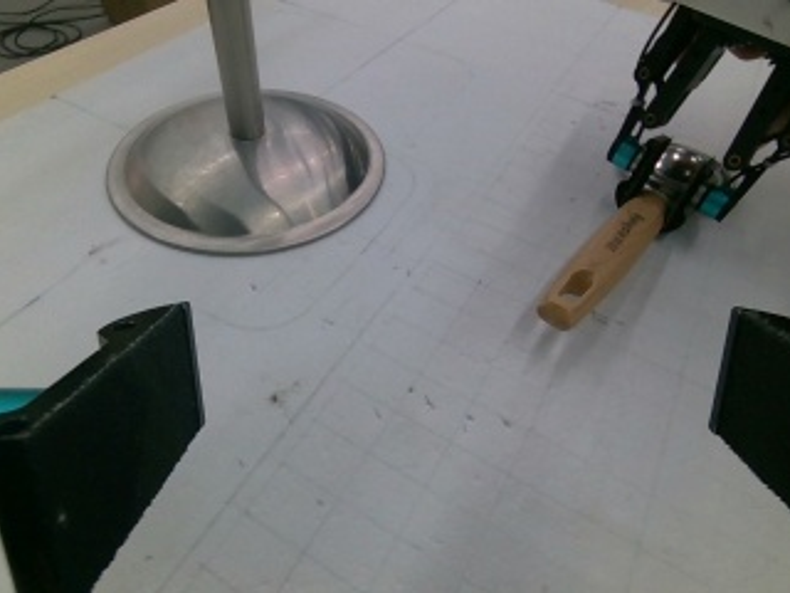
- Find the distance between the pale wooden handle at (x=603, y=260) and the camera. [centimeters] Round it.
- ~24 centimeters.
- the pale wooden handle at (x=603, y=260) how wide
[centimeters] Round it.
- ~2 centimeters.
